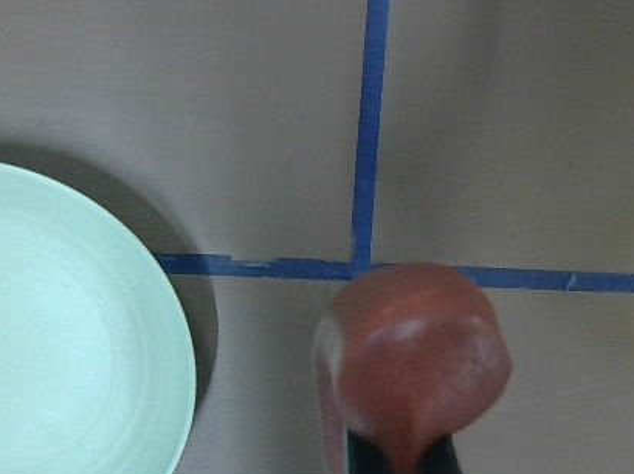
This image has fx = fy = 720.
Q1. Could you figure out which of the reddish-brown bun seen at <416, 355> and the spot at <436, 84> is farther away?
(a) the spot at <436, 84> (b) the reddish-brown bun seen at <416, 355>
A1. a

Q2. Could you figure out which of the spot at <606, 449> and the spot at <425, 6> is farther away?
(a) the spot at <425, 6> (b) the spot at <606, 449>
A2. b

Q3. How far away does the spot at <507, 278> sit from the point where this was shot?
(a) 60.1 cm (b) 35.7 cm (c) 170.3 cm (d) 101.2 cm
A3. b

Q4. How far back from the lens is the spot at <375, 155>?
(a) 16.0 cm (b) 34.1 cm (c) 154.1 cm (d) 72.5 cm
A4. b

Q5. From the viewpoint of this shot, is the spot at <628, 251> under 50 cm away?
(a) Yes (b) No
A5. a

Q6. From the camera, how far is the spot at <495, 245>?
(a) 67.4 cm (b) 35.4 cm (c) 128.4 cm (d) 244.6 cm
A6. b

